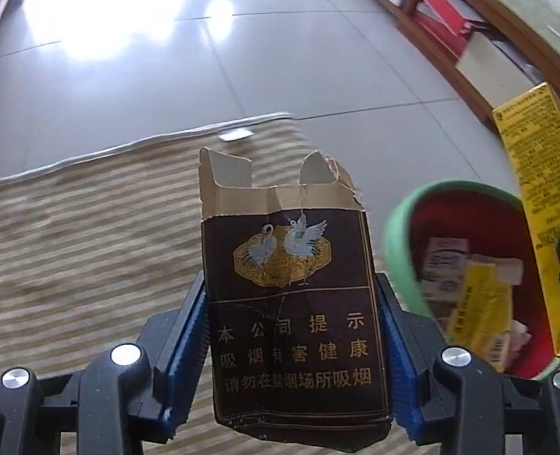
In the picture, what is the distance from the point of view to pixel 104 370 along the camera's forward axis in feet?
0.24

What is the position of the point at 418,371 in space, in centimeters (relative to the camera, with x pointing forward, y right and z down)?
(7.6, 2.9, 3.2)

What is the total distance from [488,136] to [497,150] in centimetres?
5.7

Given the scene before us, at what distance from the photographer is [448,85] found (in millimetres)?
1246

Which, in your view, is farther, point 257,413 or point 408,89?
point 408,89

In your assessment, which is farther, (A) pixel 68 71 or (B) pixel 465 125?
(B) pixel 465 125

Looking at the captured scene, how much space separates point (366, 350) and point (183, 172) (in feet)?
0.83

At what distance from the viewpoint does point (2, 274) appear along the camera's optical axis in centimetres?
23.8

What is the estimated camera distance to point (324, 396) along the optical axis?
9.3cm

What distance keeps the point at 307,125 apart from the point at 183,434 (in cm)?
90.5

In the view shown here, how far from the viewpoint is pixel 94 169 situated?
299 millimetres

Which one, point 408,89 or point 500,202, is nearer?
point 500,202

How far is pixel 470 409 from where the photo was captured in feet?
0.20

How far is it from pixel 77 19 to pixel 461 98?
1.46 m

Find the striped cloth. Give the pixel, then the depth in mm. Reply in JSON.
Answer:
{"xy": [10, 268], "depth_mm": 242}

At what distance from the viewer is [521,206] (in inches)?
15.45

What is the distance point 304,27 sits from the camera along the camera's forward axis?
1.29m

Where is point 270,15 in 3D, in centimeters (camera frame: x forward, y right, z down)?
(130.6, -4.2, -79.8)
